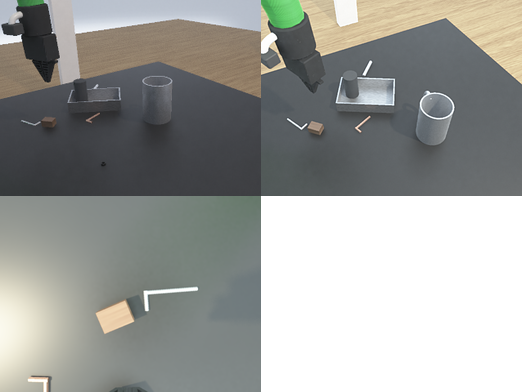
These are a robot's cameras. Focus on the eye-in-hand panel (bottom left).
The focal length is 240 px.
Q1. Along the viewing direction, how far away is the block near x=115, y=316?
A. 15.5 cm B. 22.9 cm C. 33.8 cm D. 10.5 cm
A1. B. 22.9 cm

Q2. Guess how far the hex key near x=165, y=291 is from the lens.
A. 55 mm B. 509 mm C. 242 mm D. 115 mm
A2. C. 242 mm

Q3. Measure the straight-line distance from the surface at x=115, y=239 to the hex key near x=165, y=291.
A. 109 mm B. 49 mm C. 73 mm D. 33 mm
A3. C. 73 mm

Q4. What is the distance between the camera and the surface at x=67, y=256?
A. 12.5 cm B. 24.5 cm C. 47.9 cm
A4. B. 24.5 cm

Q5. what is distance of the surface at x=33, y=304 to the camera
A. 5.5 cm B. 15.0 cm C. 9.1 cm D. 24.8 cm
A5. D. 24.8 cm

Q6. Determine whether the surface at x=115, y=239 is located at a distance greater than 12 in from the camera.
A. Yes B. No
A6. B. No

